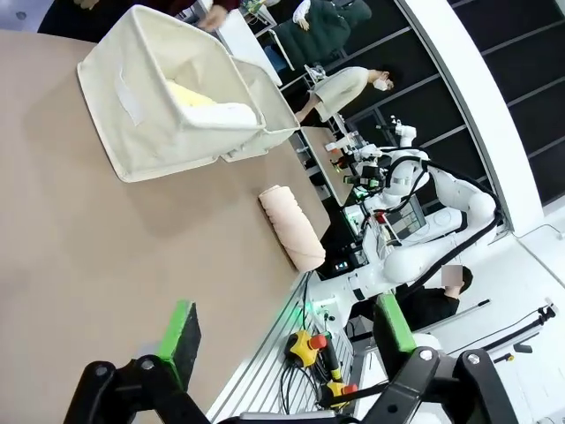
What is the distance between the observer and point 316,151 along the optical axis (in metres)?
2.118

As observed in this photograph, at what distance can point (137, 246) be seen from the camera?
381 millimetres

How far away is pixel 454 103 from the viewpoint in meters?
4.085

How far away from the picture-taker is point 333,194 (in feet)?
6.808

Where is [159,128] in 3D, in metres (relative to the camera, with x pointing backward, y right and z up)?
(-0.366, -0.151, 0.109)

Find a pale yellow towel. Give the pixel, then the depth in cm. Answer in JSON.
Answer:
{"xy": [190, 94], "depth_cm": 52.6}

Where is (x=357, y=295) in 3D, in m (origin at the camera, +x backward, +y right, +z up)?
(-1.030, 0.255, -0.262)

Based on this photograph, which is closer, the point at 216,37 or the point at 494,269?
the point at 216,37

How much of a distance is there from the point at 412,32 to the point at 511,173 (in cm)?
256.6

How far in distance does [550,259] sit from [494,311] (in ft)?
3.626

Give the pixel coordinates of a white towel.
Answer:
(228, 113)

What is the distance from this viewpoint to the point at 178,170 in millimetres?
522

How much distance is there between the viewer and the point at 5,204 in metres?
0.234

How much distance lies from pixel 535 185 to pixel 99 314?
5.294 meters

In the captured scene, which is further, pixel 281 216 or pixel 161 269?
pixel 281 216

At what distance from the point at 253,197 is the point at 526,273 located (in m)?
3.986

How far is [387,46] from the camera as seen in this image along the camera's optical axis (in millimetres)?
4167

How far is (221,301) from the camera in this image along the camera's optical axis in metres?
0.479

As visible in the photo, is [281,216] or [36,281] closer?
[36,281]

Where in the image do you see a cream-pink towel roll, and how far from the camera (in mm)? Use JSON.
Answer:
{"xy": [291, 225], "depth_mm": 726}
